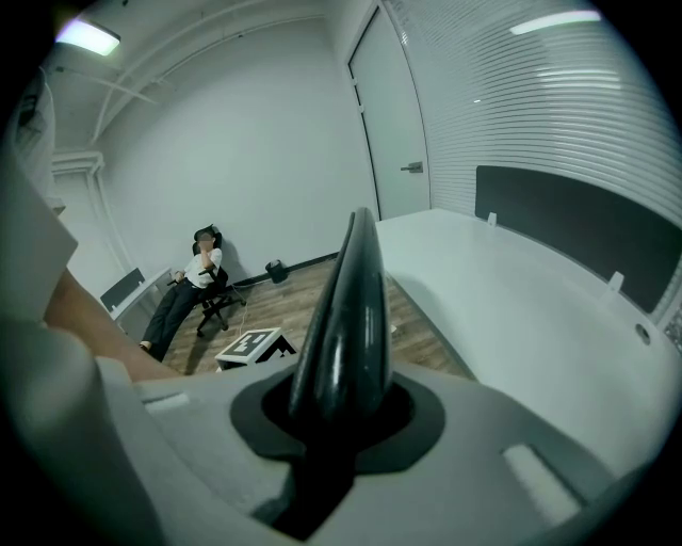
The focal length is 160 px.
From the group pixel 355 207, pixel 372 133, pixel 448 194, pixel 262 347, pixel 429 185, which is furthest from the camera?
pixel 355 207

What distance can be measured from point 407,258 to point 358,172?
1.71m

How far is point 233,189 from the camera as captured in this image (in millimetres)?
1572

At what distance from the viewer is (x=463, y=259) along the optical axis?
15.91 inches

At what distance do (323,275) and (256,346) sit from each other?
1.83 m

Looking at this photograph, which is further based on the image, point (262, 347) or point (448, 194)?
point (448, 194)

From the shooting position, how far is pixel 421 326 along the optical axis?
107.5 cm

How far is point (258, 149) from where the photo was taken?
1429mm

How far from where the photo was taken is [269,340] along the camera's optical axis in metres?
0.17

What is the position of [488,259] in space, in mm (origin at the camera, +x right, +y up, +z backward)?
(424, 35, -372)

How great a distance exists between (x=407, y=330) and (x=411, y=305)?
0.87 m

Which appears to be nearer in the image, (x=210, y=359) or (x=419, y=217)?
(x=419, y=217)

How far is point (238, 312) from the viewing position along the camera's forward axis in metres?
1.68

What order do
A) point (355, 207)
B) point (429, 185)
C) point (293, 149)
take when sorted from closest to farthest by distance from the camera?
point (429, 185) → point (293, 149) → point (355, 207)

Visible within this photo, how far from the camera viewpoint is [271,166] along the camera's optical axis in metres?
1.55

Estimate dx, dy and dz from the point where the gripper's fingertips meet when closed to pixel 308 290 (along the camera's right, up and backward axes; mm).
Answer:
(-377, -159, -1668)

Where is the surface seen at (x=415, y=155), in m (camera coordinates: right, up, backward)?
(0.497, 0.801, -0.907)

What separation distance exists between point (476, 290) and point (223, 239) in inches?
96.91

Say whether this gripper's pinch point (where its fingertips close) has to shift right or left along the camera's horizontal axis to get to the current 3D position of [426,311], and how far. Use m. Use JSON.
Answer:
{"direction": "right", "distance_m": 0.177}

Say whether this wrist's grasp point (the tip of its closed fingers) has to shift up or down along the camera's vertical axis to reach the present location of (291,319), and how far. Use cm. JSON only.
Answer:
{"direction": "down", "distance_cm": 39.5}

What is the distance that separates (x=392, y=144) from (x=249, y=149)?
5.010ft

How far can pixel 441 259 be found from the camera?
1.412ft

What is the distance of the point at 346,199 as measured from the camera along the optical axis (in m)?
1.89

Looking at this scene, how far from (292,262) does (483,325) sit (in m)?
2.18

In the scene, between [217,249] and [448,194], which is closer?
[448,194]

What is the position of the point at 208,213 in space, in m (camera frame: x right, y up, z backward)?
(-1.702, 0.735, -1.622)

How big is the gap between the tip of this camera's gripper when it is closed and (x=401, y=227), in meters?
0.71
